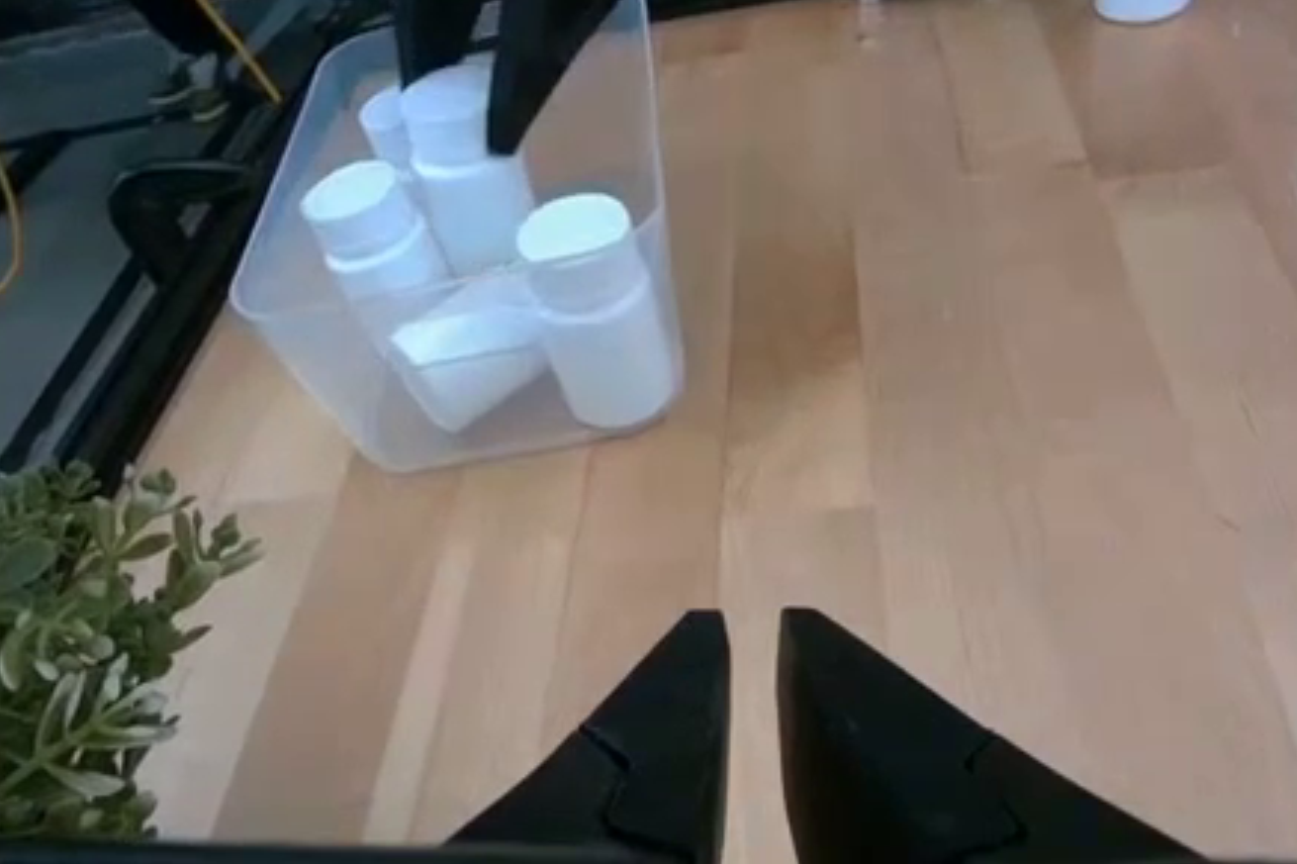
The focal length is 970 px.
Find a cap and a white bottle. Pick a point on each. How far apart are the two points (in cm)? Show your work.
Cap: at (363, 215), depth ≈ 33.1 cm
White bottle: at (612, 345), depth ≈ 30.9 cm
Gap in the image plane ≈ 9.9 cm
Depth gap = 33.1 − 30.9 = 2.2 cm
Distance = √(gap in the image plane² + depth gap²) = √(9.9² + 2.2²) = 10.1 cm
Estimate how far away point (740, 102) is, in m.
0.469
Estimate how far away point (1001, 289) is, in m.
0.344
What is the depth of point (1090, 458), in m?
0.288
